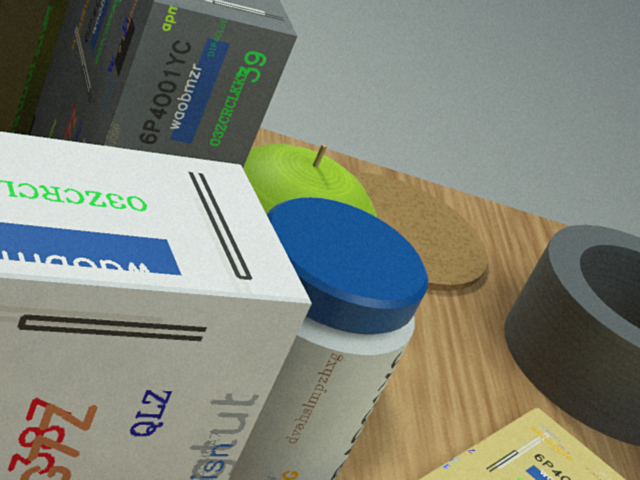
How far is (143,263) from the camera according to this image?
0.305m

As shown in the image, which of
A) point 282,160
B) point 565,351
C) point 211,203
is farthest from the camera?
point 565,351

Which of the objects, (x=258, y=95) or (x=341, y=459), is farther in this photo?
(x=341, y=459)

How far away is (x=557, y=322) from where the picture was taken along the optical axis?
597mm

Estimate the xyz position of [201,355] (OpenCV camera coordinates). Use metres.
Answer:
(-0.028, 0.028, 0.317)

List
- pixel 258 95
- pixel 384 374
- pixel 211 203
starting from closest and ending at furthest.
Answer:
1. pixel 211 203
2. pixel 258 95
3. pixel 384 374

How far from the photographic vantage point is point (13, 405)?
306mm

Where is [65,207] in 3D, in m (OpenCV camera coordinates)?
(-0.060, -0.008, 0.311)

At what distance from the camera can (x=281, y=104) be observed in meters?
2.961

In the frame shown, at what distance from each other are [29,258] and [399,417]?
0.287 metres

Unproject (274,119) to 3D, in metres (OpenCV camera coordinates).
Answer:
(-0.100, -0.264, 2.887)

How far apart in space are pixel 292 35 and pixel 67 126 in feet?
0.306

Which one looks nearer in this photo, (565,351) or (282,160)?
(282,160)

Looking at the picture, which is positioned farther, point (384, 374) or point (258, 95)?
point (384, 374)

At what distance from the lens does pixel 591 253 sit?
0.644 meters

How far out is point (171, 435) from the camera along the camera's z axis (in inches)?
13.03

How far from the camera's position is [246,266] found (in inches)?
12.59

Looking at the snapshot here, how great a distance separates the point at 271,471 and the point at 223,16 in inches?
6.79

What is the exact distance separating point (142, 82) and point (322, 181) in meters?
0.166

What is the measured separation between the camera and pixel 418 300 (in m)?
0.445

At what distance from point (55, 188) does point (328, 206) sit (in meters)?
0.168

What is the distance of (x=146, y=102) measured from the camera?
1.245 ft

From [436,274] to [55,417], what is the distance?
0.359 m
